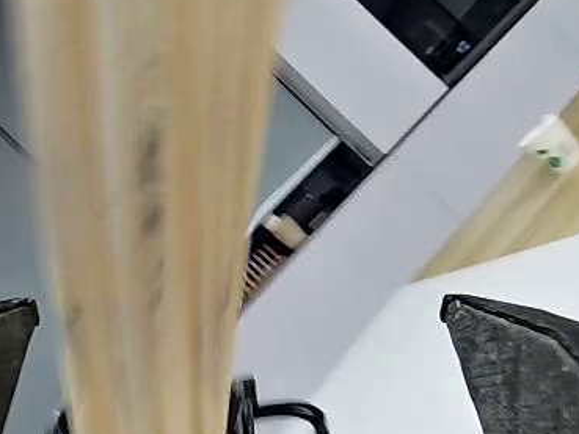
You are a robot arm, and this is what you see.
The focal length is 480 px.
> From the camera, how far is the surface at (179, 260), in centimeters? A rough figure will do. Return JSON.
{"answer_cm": 10}
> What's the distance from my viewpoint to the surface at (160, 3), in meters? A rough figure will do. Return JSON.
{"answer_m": 0.08}
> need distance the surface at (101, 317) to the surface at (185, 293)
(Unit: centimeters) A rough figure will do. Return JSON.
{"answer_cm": 2}
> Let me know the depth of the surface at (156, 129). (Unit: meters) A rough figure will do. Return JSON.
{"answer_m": 0.09}
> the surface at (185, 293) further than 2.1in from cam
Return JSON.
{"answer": true}
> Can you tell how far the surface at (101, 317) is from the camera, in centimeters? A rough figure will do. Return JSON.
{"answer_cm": 10}
